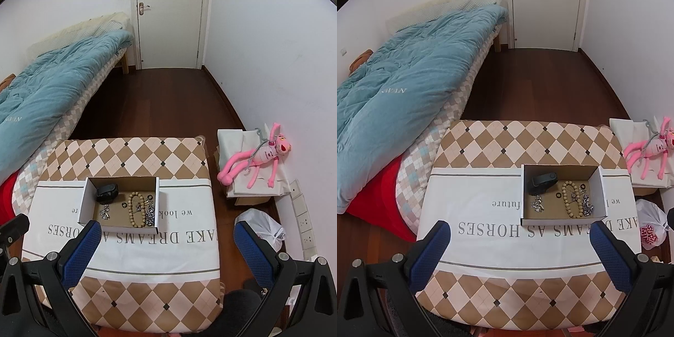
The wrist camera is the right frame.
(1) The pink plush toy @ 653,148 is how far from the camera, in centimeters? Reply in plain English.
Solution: The camera sees the pink plush toy @ 653,148 at a depth of 62.7 centimeters.
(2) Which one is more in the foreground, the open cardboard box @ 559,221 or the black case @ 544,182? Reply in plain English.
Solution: Of the open cardboard box @ 559,221 and the black case @ 544,182, the lower depth value goes to the open cardboard box.
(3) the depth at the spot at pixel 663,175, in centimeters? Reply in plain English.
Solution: The z-distance from the camera to the spot at pixel 663,175 is 60.9 centimeters.
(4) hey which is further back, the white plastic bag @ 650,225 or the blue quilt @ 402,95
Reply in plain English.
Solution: Comparing how far the white plastic bag @ 650,225 and the blue quilt @ 402,95 are from the camera, the farther is the white plastic bag.
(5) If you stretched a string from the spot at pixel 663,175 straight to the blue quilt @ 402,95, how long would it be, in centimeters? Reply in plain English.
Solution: The direct distance between the spot at pixel 663,175 and the blue quilt @ 402,95 works out to 118.9 centimeters.
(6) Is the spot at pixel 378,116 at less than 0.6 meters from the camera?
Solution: Yes
